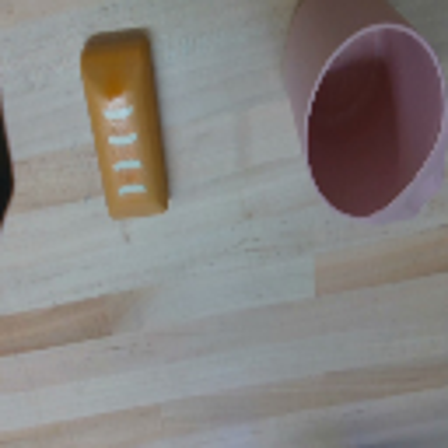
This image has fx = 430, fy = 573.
the orange block width estimate	4.6 centimeters
range the pink mug at column 369, row 120 to the orange block at column 127, row 124	17.2 centimeters
